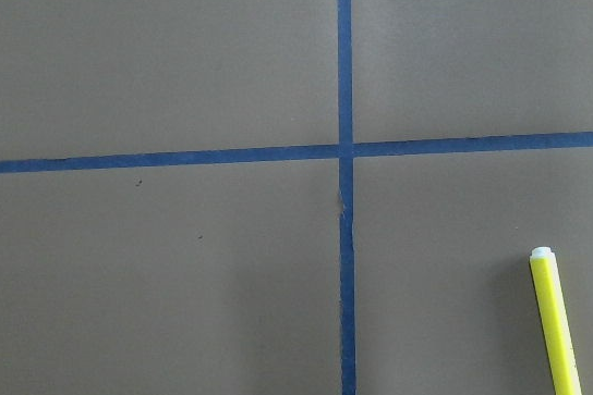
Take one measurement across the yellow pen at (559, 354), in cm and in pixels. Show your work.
Actual size ≈ 1.7 cm
Edges: (547, 357), (574, 352)
Size in pixels = √((574 − 547)² + (357 − 352)²) = 27 px
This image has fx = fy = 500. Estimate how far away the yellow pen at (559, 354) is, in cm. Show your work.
Distance = focal length × actual size ÷ size in pixels = 500 × 1.7 ÷ 27 = 31.5 cm
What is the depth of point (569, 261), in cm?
33.7
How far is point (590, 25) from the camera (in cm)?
34.9
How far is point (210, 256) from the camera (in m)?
0.373
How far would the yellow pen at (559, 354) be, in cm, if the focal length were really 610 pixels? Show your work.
Distance = focal length × actual size ÷ size in pixels = 610 × 1.7 ÷ 27 = 38.4 cm
